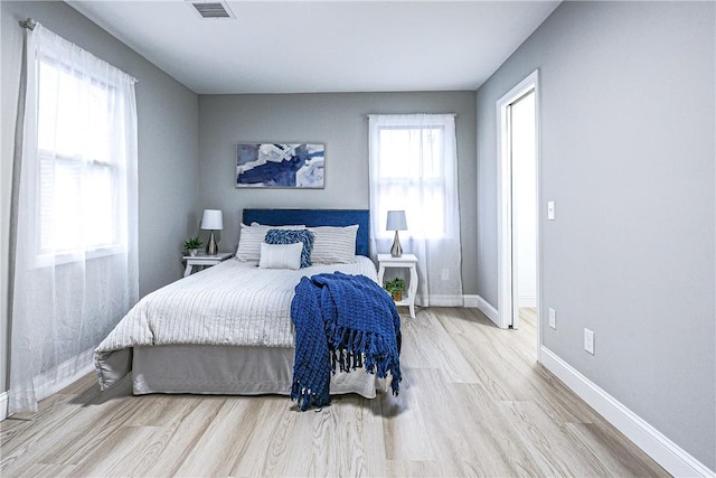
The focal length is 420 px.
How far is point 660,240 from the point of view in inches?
74.3

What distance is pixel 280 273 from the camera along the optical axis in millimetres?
3494

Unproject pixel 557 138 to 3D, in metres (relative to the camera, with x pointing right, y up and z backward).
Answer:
(1.36, 0.69, -2.89)

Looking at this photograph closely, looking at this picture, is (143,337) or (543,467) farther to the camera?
(143,337)

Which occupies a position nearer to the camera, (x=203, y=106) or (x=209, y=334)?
(x=209, y=334)

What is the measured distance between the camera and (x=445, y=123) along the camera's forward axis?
4.89m

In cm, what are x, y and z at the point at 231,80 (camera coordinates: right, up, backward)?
(-134, 167, -447)

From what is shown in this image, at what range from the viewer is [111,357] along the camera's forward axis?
8.32ft

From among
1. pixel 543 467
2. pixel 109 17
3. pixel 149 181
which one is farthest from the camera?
pixel 149 181

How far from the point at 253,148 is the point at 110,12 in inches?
84.9

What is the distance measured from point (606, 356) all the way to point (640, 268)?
577 millimetres

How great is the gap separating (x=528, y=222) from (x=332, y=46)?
3.08 m

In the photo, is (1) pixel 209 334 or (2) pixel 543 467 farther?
(1) pixel 209 334

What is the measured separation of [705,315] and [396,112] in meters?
3.84

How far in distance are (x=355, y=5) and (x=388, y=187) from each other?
234 centimetres

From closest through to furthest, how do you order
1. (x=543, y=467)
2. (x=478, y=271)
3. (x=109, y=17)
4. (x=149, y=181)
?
1. (x=543, y=467)
2. (x=109, y=17)
3. (x=149, y=181)
4. (x=478, y=271)

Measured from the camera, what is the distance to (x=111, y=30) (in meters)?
3.25

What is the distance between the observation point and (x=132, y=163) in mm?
3463

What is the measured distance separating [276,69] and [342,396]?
3.12 metres

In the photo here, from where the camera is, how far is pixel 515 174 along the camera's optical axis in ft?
13.3

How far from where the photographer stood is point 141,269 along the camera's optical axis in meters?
3.79

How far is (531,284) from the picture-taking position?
507 centimetres

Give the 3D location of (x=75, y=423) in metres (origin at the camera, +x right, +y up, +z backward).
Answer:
(-1.49, -0.98, -2.24)
